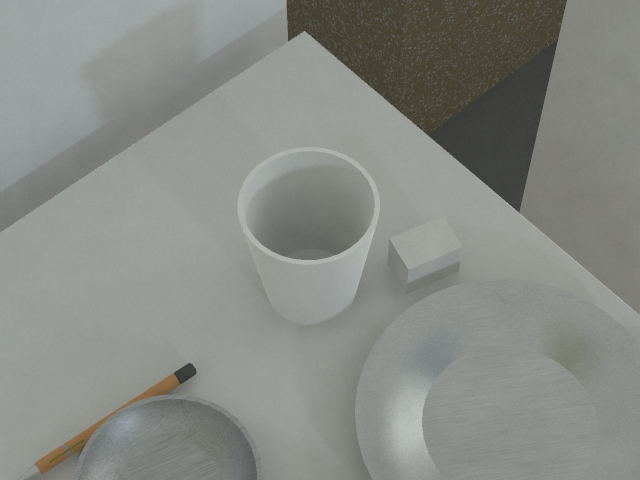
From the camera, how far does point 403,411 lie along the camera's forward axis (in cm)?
72.0

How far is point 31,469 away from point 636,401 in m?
0.35

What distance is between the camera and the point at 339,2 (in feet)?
5.97

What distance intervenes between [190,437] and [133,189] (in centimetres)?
18.8

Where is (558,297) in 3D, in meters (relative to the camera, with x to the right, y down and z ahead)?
(0.146, 0.035, 0.751)

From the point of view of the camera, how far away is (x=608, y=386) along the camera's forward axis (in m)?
0.73

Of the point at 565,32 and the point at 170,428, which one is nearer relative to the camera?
the point at 170,428

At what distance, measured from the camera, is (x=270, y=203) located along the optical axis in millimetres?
740

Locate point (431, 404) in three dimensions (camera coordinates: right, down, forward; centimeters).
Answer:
(6.6, 9.7, 72.8)

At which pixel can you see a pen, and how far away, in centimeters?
(87, 433), 71.5 centimeters

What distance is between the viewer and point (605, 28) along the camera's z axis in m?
1.18

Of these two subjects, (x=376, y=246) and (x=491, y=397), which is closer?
(x=491, y=397)

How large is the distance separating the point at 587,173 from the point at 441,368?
26.20 inches

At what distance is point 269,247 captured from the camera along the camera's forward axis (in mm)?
762

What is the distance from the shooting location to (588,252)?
1443 mm

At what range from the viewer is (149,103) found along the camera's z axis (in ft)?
2.89

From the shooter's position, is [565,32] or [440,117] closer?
[565,32]

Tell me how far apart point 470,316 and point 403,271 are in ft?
0.16
